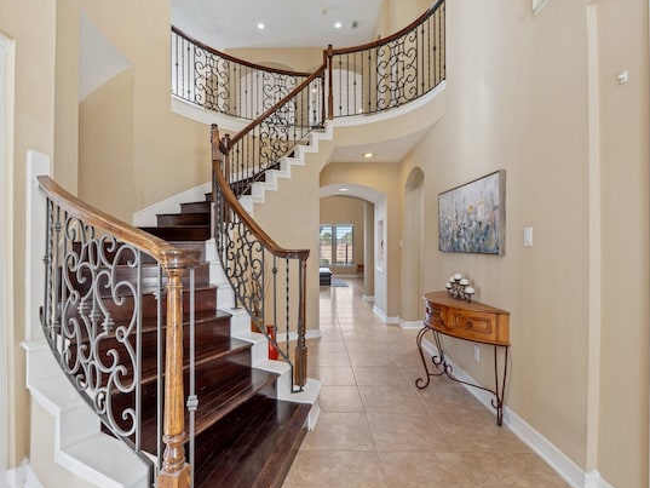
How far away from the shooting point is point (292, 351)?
164 inches

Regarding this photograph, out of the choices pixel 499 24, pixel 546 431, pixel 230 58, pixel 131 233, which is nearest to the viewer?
pixel 131 233

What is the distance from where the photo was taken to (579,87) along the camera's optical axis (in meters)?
1.95

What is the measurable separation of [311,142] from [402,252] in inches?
93.0

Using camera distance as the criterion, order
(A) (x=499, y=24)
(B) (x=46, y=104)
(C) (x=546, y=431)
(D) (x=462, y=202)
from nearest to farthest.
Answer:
(B) (x=46, y=104) → (C) (x=546, y=431) → (A) (x=499, y=24) → (D) (x=462, y=202)

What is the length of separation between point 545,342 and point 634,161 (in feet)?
3.75

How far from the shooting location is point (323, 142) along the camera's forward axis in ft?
15.8

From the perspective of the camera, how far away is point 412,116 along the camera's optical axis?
14.7ft

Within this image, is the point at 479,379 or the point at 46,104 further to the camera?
the point at 479,379

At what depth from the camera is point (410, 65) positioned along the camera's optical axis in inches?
183

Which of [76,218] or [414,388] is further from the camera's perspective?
[414,388]

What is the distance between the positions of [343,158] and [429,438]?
4057mm

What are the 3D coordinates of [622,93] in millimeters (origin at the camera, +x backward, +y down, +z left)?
(-1730, -722, -1429)

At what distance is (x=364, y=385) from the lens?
10.8 feet

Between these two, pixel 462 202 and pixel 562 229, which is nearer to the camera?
pixel 562 229

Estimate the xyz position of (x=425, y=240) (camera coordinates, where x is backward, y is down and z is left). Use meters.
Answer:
(-4.51, -0.05, -1.29)

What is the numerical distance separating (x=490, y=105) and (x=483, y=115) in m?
0.12

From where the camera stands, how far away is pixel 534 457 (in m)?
2.21

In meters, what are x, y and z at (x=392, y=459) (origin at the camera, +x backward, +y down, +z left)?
(-2.14, 1.34, -0.42)

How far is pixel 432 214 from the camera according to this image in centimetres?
429

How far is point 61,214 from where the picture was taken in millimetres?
1830

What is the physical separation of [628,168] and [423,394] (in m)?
2.29

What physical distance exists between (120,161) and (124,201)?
1.53 ft
